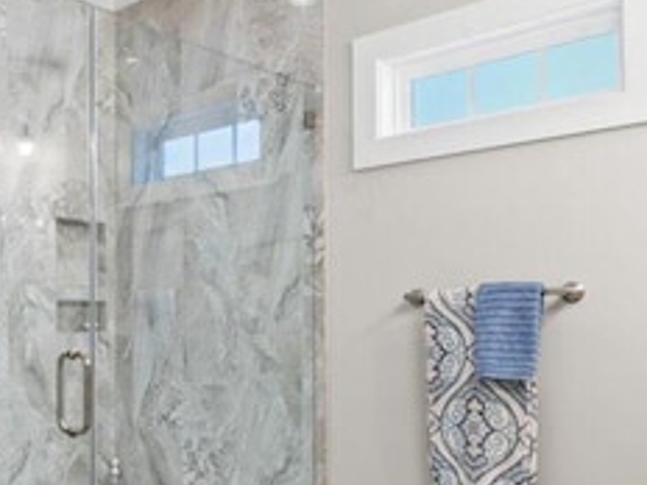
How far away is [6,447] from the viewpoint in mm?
2688

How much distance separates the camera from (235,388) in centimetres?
306

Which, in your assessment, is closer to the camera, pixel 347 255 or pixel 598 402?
pixel 598 402

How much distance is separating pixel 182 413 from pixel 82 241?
820 mm

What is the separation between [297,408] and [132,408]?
669mm

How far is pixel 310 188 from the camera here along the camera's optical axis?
9.84 ft

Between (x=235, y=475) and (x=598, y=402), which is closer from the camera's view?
(x=598, y=402)

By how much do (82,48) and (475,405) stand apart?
1.69 metres

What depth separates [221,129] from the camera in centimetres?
313

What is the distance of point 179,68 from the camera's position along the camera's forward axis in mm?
3130

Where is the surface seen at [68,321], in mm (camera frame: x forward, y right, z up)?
(2662, -851, -264)

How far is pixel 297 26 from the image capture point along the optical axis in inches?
121

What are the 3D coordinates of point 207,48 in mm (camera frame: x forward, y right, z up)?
(3219, -455, 736)

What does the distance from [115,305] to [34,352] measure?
428 mm

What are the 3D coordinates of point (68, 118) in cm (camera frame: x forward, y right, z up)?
(278, -88, 43)

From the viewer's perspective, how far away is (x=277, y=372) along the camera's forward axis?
3.01m

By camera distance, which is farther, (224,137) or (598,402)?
(224,137)

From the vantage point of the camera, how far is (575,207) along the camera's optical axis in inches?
97.9

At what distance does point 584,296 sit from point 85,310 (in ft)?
4.89

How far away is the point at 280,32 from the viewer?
3.13 meters

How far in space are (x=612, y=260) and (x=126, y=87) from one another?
5.77 ft
